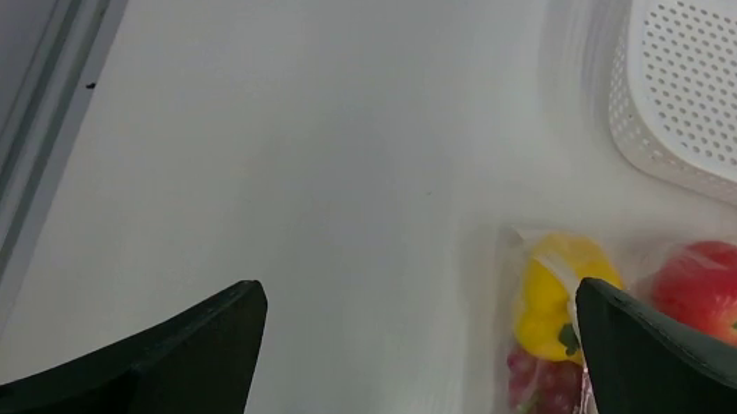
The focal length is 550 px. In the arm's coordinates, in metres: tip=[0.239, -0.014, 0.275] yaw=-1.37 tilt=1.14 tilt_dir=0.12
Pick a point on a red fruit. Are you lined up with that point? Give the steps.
Red fruit: pixel (712, 286)
Where the gripper would land if it went straight down: (365, 340)
Offset right in the image ≈ 0.232 m
Offset up in the image ≈ 0.032 m
Image right, in the arm's axes = (cos(yaw), sin(yaw)) = (cos(-1.37), sin(-1.37)) = (0.199, -0.980)
Image up, in the arm's axes = (-sin(yaw), cos(yaw)) = (0.980, 0.199)
Move = offset right × image right + offset up × image up = 0.232 × (0.199, -0.980) + 0.032 × (0.980, 0.199) = (0.078, -0.221) m
Goal = tip + move = (0.239, -0.014) + (0.078, -0.221) = (0.317, -0.235) m
Distance to move = √(0.078² + (-0.221)²) = 0.234 m
Lined up (within 0.02 m)? 0.234 ≥ 0.02, so no
